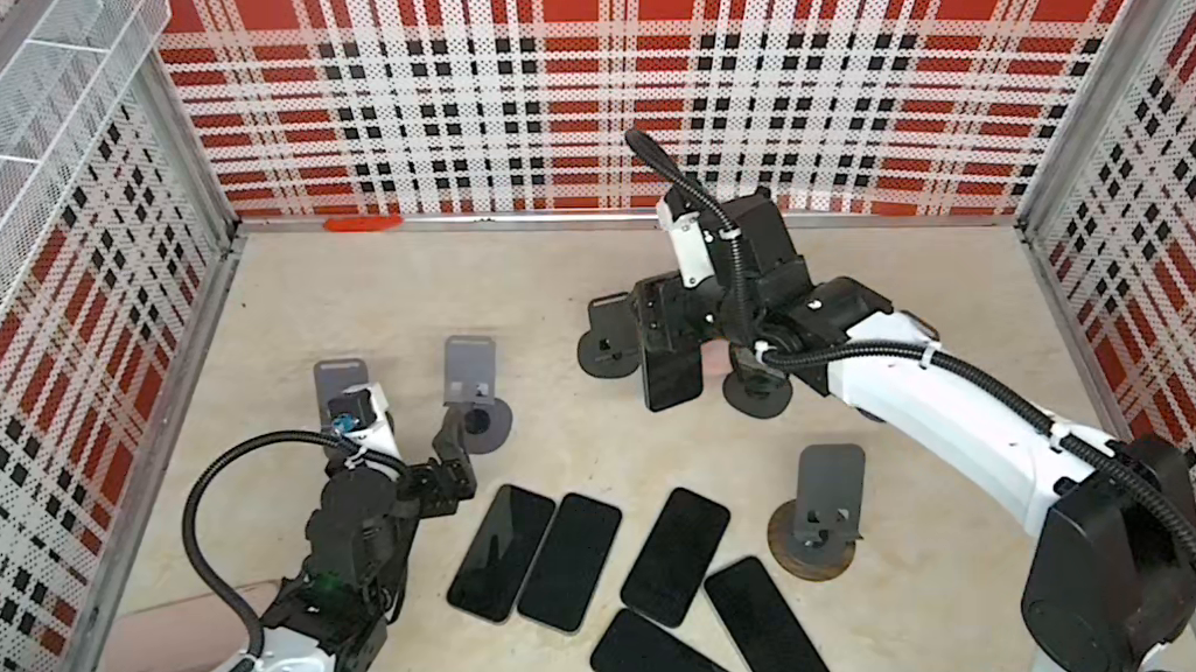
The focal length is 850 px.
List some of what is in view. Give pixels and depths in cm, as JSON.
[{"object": "wooden base phone stand", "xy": [816, 534], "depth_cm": 87.1}]
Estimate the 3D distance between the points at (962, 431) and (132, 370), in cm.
95.4
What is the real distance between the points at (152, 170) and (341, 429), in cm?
59.1
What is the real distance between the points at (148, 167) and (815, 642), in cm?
96.7
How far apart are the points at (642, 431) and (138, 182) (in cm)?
70.1
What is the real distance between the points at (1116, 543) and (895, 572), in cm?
46.5
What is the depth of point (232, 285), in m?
1.18
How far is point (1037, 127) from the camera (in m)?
1.15
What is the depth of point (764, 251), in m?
0.66
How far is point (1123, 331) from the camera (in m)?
1.08
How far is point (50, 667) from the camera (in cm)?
88.5
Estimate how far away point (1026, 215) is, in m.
1.25
